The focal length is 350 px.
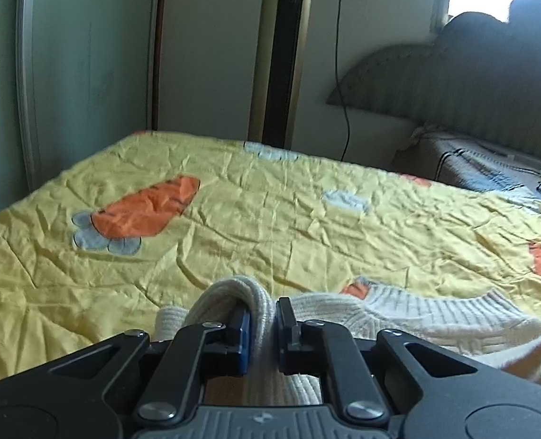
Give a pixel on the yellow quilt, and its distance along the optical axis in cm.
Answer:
(266, 219), 44.3 cm

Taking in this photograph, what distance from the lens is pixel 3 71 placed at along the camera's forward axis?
58.8 cm

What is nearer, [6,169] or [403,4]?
[6,169]

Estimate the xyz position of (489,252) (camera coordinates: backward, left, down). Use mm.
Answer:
(-450, -323, 48)

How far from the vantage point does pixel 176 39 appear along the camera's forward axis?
131.8 centimetres

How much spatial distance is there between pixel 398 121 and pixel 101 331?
138.2 cm

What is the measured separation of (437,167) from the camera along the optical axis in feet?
3.523

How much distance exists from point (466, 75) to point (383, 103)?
1.308 ft

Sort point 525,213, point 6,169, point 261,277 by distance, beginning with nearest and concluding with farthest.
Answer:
1. point 261,277
2. point 525,213
3. point 6,169

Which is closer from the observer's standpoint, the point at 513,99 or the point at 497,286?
the point at 497,286

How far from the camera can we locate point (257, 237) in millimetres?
401

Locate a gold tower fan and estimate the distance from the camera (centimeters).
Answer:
[282,44], 87.3 centimeters

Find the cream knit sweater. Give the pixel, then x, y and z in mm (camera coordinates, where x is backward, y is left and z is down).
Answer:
[431,316], at (-297, -150, 90)

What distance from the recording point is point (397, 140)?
54.77 inches

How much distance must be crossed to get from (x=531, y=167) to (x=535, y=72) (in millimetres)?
465

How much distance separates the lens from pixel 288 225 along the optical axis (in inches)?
17.19

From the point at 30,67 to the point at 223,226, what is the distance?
67.5cm

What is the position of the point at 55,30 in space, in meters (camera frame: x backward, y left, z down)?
(-0.698, 0.553, -0.494)

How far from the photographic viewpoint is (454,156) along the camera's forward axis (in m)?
1.038

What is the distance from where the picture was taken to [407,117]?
1344 mm
